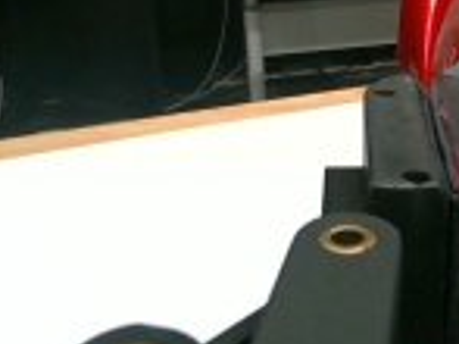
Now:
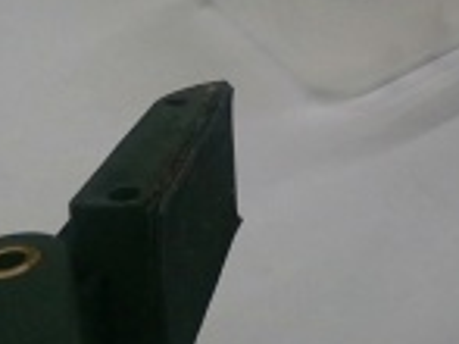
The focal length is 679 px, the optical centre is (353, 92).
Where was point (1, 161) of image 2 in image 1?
hidden
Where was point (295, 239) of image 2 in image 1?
out of view
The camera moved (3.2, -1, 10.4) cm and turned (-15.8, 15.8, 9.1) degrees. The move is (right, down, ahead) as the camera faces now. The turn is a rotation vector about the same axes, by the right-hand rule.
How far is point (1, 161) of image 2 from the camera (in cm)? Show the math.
Match in image 1: hidden, so can't triangulate
Estimated depth ≈ 24.6 cm
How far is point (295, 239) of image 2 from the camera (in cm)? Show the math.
Match in image 1: out of view, so can't triangulate
Estimated depth ≈ 21.8 cm
